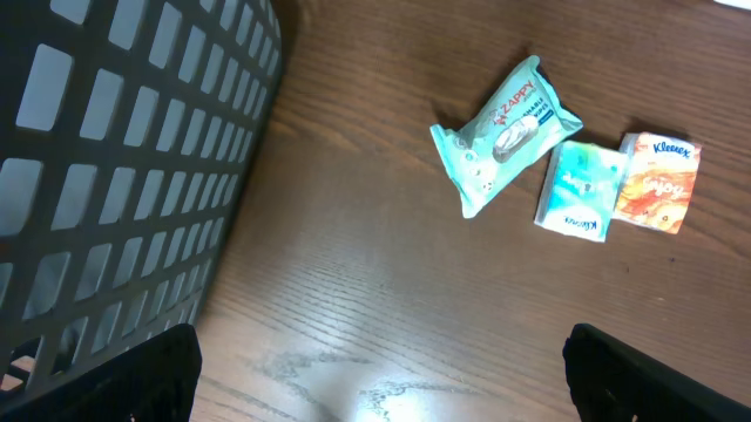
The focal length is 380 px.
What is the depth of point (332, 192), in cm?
34.8
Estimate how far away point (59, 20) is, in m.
0.113
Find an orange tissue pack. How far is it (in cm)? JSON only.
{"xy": [661, 175], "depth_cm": 29.7}
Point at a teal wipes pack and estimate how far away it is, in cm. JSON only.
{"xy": [522, 123], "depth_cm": 29.6}
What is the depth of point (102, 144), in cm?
14.6
